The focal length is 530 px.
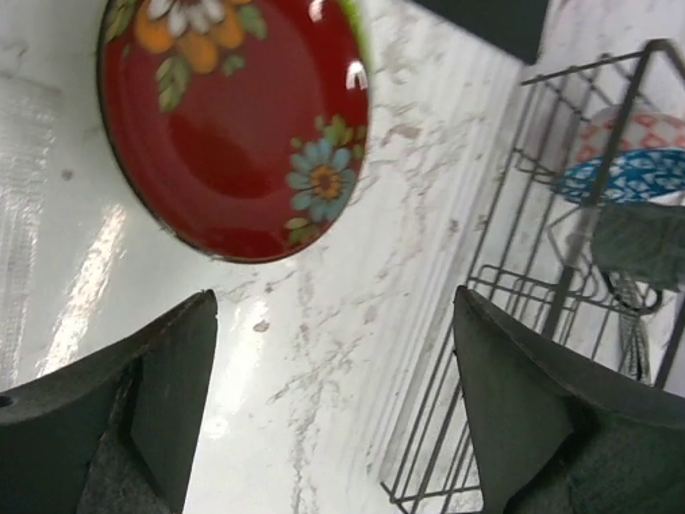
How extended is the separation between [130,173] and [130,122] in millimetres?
22

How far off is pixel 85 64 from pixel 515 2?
1.069 feet

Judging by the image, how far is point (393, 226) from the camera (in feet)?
1.267

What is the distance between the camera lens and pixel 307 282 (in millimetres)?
349

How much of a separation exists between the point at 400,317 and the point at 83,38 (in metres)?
0.286

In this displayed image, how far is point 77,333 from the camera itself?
0.265 metres

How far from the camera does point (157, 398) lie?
0.327 feet

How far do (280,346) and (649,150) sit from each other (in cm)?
29.6

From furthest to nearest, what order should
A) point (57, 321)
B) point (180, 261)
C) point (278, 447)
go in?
point (278, 447), point (180, 261), point (57, 321)

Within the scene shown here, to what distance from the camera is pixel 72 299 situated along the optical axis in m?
0.259

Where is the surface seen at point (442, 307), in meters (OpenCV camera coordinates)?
(0.084, 0.042, 0.448)

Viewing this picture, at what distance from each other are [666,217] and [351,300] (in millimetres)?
362

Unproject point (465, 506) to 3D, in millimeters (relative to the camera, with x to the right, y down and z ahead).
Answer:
(128, 258, 559)

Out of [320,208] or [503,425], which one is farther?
[320,208]

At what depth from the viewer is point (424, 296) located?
0.429 m

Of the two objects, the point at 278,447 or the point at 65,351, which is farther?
the point at 278,447

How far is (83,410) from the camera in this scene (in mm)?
73

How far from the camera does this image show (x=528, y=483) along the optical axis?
0.292ft

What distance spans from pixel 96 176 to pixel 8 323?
79 millimetres

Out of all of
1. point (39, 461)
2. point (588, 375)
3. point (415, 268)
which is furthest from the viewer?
point (415, 268)

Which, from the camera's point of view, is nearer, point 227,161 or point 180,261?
point 227,161

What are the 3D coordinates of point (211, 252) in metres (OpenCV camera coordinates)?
(-0.060, -0.002, 0.241)

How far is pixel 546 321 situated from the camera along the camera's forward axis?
339 mm
